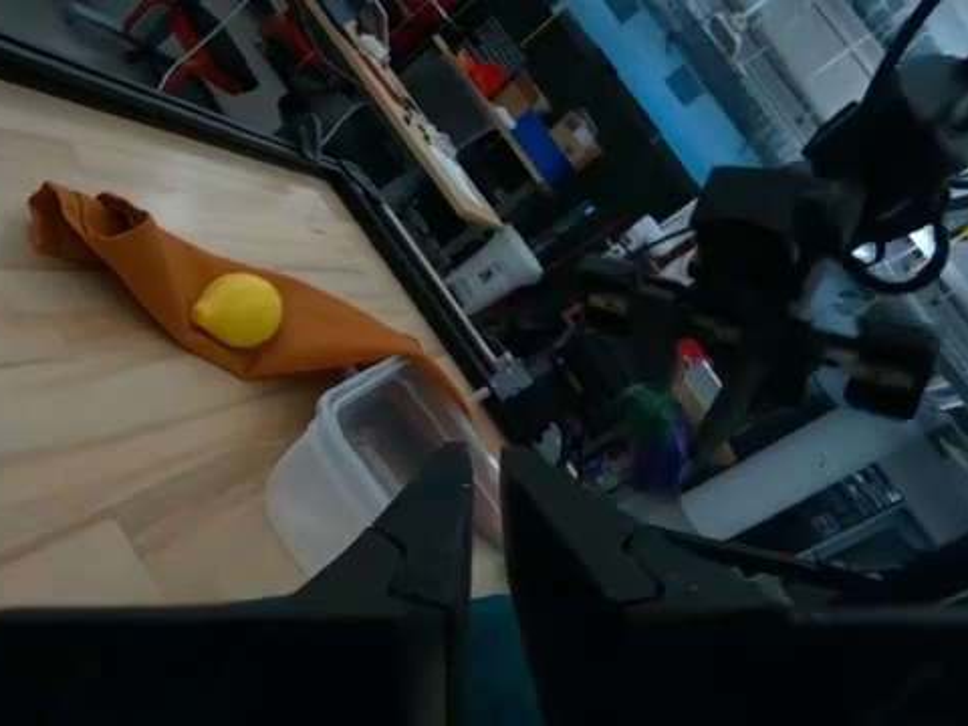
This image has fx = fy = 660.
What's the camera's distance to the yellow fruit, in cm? Maybe 36.7 centimetres.
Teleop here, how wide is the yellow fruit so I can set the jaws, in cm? That'd be about 4.6 centimetres.
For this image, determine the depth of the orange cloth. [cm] I'd estimate 31.7 centimetres.
